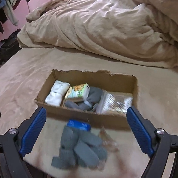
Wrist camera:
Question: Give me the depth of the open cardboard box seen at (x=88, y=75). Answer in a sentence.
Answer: From where the picture was taken, the open cardboard box seen at (x=88, y=75) is about 32.9 cm away.

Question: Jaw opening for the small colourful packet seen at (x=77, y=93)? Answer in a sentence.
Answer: Measured across, the small colourful packet seen at (x=77, y=93) comes to 7.0 cm.

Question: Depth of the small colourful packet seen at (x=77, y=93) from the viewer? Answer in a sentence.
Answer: As far as I can tell, the small colourful packet seen at (x=77, y=93) is 30.1 cm from the camera.

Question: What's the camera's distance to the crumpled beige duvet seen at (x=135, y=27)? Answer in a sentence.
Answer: The depth at the crumpled beige duvet seen at (x=135, y=27) is 36.2 cm.

